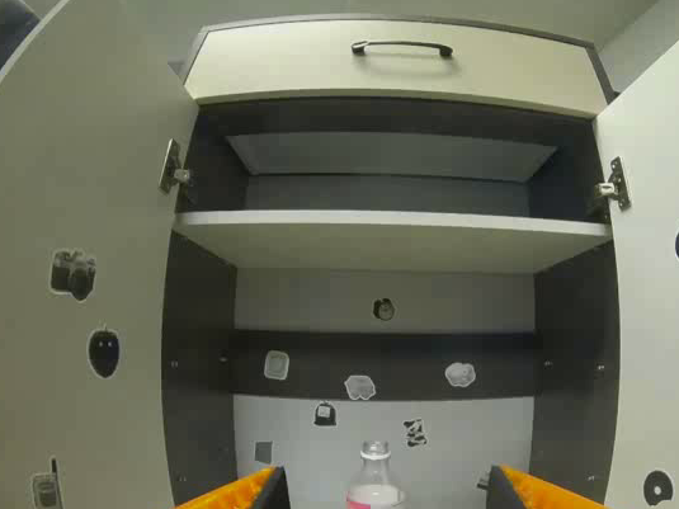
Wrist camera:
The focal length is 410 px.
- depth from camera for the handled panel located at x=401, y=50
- 16.0 inches.
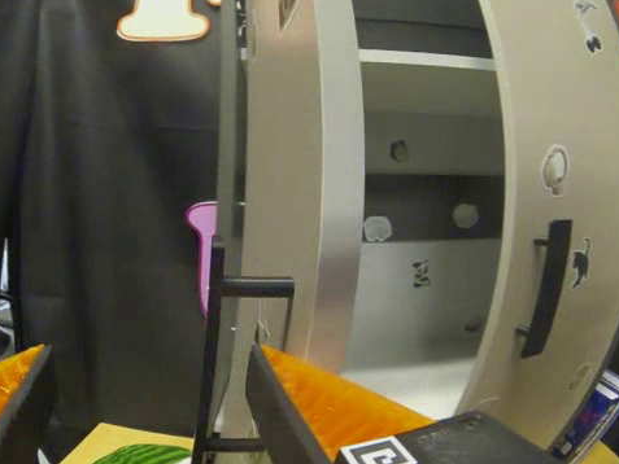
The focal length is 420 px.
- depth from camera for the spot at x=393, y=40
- 24.8 inches.
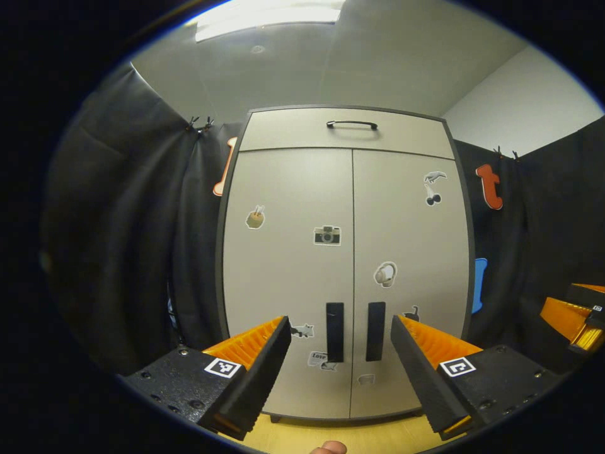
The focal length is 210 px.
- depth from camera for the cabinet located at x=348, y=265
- 12.5 inches.
